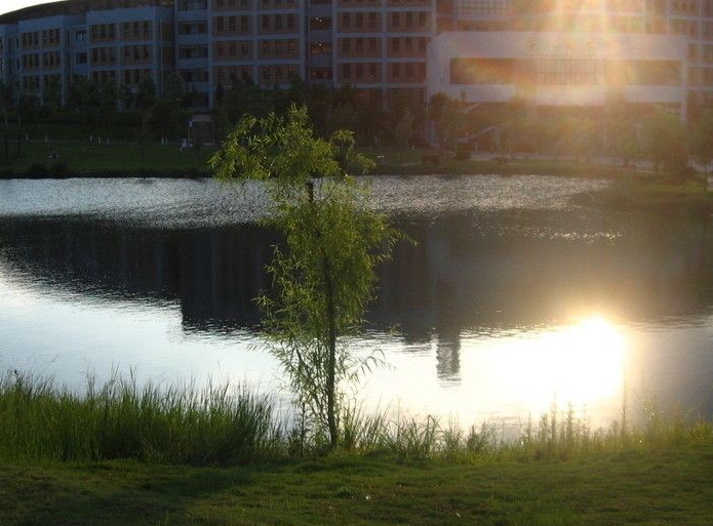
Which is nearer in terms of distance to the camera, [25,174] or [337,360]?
[337,360]

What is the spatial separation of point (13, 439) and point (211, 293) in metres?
15.0

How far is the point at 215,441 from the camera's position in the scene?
1113 cm

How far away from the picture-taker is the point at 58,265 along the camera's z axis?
31327mm

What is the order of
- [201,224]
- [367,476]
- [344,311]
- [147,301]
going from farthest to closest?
[201,224] > [147,301] > [344,311] > [367,476]

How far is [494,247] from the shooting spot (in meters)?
34.8

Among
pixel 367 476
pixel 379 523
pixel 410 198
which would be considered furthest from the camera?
pixel 410 198

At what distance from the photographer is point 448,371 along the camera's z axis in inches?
714

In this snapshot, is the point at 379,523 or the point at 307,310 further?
the point at 307,310

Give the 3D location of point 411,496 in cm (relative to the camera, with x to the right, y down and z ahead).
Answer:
(48, 201, 893)

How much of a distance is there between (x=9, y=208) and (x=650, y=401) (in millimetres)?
38482

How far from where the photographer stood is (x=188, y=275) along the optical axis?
29.1 metres

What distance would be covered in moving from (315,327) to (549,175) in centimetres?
6065

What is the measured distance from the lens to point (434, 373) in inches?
707

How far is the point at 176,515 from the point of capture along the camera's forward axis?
8122 millimetres

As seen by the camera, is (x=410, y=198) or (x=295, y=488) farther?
(x=410, y=198)

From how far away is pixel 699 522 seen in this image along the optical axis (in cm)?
816

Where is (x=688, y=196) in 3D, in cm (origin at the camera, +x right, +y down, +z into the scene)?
(1695, -340, 5237)

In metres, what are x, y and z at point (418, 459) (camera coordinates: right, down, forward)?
(0.64, 2.05, 10.80)

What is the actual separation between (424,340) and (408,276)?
27.8 feet

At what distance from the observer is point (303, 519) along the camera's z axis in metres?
8.28

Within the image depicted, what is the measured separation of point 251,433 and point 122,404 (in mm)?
1655

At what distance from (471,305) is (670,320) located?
4.55 meters
